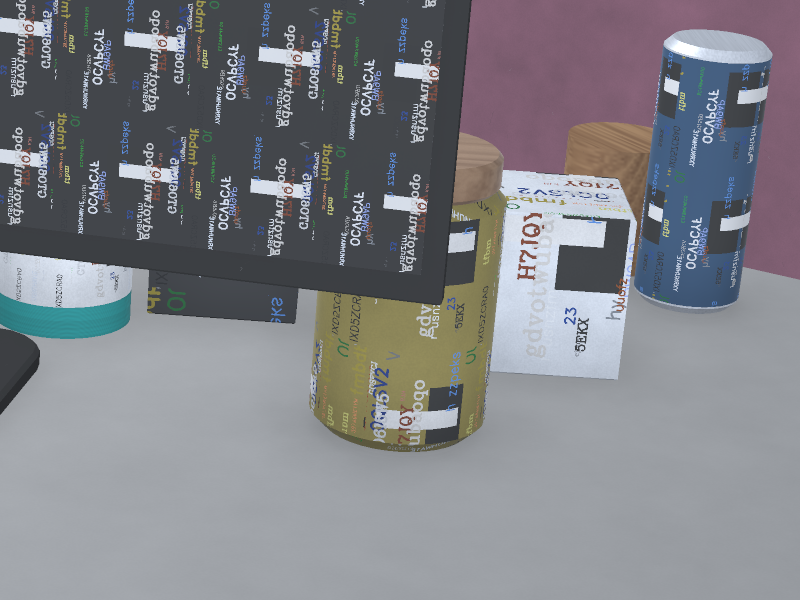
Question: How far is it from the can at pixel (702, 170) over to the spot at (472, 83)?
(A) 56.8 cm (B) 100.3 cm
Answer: (A)

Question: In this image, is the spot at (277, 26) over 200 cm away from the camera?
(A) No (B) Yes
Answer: (A)

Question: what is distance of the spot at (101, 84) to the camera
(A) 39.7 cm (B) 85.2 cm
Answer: (B)

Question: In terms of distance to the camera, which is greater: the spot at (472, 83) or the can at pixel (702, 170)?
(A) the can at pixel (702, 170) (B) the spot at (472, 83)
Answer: (B)

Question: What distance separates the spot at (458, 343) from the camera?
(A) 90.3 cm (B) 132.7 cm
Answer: (A)

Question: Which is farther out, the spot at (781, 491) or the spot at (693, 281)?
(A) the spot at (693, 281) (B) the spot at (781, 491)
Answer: (A)

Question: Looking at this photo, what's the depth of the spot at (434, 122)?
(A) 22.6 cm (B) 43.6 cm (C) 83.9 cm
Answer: (C)

